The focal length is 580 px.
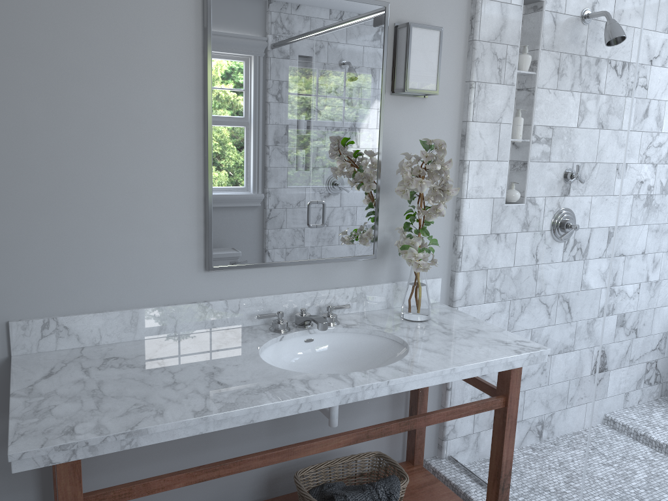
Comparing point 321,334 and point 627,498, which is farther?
point 627,498

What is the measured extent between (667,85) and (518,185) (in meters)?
1.56

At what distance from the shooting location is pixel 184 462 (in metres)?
2.14

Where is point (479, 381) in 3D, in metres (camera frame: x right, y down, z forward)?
(0.54, 0.49, 2.16)

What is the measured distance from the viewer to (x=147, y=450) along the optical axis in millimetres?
2064

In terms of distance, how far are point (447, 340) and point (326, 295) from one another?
503 mm

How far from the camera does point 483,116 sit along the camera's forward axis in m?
5.56

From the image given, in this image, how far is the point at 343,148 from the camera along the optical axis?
2.18 m

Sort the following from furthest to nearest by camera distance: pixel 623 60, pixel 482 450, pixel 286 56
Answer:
pixel 623 60 → pixel 482 450 → pixel 286 56

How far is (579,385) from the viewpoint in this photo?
175 inches

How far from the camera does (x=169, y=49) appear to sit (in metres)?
1.85

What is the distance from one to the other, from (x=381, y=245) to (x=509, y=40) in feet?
13.7

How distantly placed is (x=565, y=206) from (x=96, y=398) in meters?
4.31

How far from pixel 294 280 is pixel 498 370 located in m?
0.81

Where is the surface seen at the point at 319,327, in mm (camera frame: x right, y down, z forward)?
(-49, 267, 2015)

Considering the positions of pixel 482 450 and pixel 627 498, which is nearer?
pixel 627 498

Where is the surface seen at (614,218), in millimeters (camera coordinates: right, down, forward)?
(2317, -261, 4773)

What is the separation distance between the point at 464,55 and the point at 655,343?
10.8 ft

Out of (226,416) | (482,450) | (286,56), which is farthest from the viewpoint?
(482,450)

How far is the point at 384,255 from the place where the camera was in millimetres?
2391

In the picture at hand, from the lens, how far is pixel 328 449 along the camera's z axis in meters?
1.71

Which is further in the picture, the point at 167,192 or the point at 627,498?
the point at 627,498

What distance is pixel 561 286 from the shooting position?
4657mm
